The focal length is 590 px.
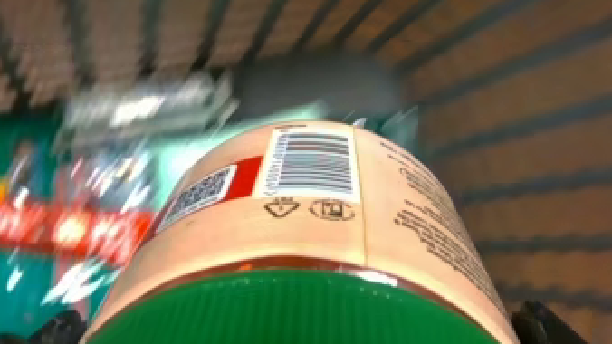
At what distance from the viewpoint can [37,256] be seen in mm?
336

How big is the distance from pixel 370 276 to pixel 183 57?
0.983 feet

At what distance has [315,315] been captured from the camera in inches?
2.70

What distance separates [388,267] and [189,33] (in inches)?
10.63

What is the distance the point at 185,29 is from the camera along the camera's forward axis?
31.3 centimetres

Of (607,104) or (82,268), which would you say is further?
(82,268)

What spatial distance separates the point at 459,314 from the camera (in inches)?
2.94

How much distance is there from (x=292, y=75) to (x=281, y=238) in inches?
13.20

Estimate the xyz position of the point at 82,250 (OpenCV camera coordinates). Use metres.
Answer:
(-0.128, 0.045, 0.338)

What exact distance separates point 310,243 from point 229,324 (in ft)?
0.052

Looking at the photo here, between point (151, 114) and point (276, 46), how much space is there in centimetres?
9.4

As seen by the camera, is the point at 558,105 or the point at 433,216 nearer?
the point at 433,216

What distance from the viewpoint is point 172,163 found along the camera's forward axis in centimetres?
36.9

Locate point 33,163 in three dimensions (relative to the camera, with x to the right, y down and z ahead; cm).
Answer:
(-16.1, -0.5, 34.5)

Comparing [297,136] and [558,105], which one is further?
[558,105]

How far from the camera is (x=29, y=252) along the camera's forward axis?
0.334m

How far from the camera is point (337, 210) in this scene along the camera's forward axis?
8.6 cm

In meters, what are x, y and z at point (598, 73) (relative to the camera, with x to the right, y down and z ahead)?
(0.145, -0.049, 0.288)

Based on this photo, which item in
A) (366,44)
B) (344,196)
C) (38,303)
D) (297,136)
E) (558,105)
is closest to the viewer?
(344,196)

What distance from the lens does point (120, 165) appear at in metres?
0.359

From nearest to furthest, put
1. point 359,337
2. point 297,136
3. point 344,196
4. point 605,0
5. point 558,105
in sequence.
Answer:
point 359,337
point 344,196
point 297,136
point 605,0
point 558,105

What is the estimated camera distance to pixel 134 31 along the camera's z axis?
296mm

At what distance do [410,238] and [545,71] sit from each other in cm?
26.5
